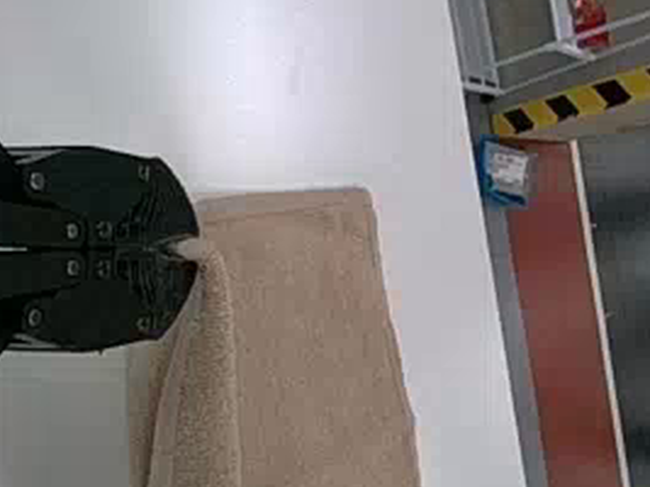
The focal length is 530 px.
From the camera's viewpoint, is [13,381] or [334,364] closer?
[13,381]

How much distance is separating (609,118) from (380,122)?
2164mm

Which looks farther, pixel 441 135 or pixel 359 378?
pixel 441 135

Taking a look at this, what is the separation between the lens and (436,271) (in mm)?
503

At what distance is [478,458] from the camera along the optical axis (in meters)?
0.511

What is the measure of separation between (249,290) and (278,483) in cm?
12.9

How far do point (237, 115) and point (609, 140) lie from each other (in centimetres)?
350.0

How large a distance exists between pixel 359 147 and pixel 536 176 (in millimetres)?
2241

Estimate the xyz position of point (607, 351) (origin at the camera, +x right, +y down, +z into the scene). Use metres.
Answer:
(1.581, 0.607, 2.804)

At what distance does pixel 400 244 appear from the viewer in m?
0.474

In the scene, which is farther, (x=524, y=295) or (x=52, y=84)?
(x=524, y=295)

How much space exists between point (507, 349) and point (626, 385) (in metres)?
1.433

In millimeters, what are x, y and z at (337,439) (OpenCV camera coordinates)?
(10, 144, 386)

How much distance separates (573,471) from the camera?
7.741ft

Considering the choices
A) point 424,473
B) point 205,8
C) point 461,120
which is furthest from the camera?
point 461,120

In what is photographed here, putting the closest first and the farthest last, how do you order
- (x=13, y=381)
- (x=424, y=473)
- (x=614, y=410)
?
(x=13, y=381)
(x=424, y=473)
(x=614, y=410)

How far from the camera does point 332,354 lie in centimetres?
39.6

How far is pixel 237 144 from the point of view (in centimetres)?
38.3

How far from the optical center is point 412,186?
0.496m

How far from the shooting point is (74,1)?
1.069ft

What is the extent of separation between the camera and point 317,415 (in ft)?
1.243

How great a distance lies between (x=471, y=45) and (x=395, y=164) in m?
1.775

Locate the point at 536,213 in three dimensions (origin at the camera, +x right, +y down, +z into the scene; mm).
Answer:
(1003, -145, 2411)
